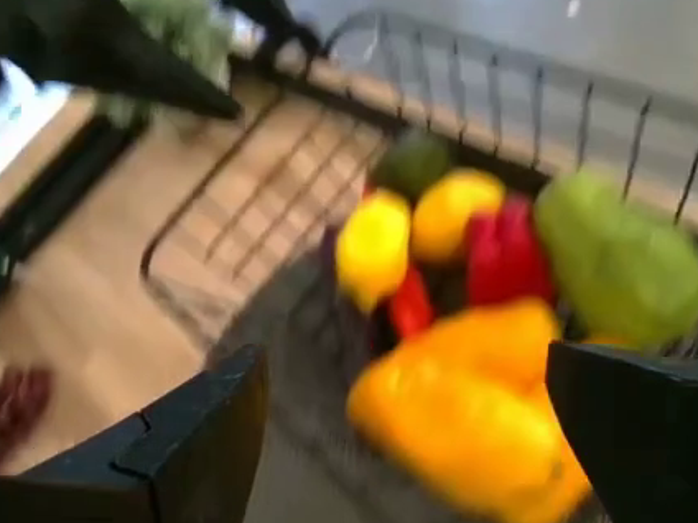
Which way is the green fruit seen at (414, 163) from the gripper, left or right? right
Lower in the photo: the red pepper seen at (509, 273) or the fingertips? the fingertips
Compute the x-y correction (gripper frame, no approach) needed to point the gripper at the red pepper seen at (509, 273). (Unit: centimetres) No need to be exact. right by 7 centimetres, down by 5 centimetres
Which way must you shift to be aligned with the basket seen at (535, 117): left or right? right
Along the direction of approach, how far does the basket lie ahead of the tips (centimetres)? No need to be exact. 34 centimetres
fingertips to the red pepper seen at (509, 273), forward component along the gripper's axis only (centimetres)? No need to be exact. 19 centimetres
